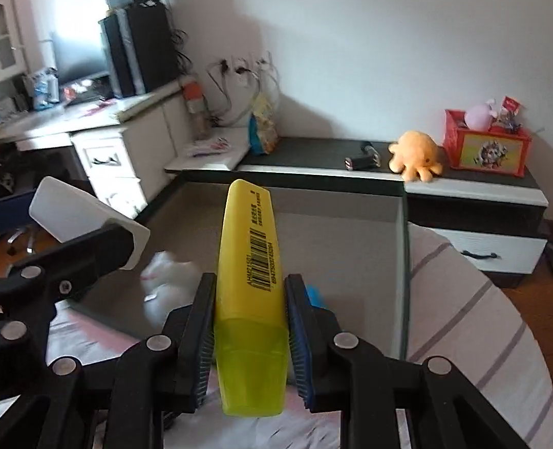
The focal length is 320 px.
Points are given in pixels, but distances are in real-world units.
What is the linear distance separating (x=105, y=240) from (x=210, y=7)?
138.4 cm

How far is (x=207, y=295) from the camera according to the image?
0.097 metres

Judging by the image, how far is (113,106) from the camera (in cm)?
104.8

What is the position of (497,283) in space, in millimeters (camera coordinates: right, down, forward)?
(920, 257, 1055)

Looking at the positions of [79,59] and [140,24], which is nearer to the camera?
[140,24]

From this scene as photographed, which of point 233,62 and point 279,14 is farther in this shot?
point 233,62

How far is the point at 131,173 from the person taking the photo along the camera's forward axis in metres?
1.060

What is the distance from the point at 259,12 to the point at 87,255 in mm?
1313

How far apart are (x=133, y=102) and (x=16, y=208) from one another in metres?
1.077

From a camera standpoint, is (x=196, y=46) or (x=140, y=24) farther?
(x=196, y=46)

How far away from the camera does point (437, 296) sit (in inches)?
10.43

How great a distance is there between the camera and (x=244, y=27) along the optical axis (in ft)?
3.708

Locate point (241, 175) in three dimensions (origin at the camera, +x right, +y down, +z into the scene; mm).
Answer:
(-43, -60, 381)

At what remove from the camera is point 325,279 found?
11.85 inches

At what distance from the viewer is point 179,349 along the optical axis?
74 mm

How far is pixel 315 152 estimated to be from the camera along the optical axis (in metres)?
1.238

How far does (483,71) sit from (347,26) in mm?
582
